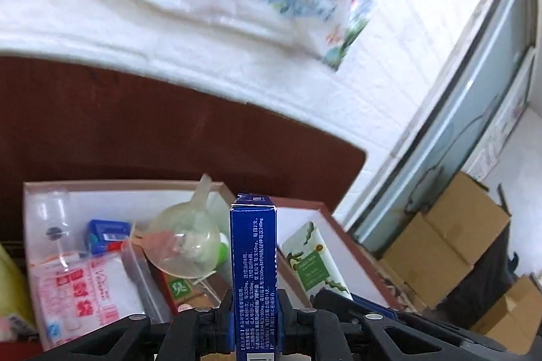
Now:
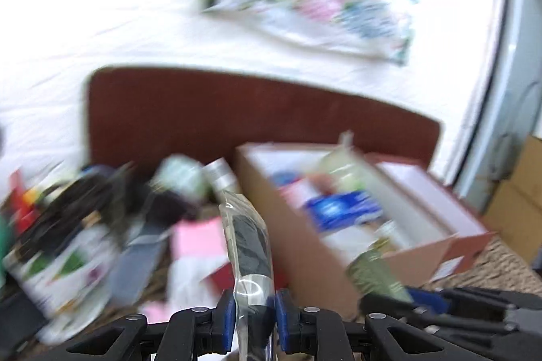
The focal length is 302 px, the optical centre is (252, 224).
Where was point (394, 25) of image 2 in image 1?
[339, 1]
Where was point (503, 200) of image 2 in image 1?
[414, 234]
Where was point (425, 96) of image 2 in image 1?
[353, 115]
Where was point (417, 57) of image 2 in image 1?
[360, 60]
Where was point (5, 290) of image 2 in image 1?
out of view
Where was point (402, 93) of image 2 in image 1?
[322, 106]
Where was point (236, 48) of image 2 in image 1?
[44, 10]
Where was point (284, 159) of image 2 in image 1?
[103, 202]
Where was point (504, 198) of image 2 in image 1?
[416, 233]
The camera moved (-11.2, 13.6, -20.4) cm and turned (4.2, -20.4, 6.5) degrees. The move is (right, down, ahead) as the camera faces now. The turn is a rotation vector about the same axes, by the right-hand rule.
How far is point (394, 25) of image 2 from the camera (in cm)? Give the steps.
Same point in image 1: (339, 1)
Lens distortion: too large to triangulate
Estimated depth ~ 43.6 cm
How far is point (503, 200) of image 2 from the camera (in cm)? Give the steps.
Same point in image 1: (414, 234)
Lens distortion: too large to triangulate
Estimated depth ~ 108.6 cm
